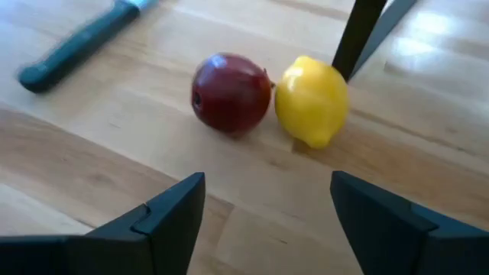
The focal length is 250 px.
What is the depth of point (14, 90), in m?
0.181
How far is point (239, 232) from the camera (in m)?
0.139
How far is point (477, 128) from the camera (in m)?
0.172
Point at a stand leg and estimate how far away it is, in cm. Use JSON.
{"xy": [357, 34], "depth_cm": 14.8}
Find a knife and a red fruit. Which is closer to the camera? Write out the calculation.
Knife: pixel (72, 46), depth ≈ 18.7 cm
Red fruit: pixel (231, 92), depth ≈ 13.6 cm
Compare the depths: 13.6 < 18.7
Answer: red fruit
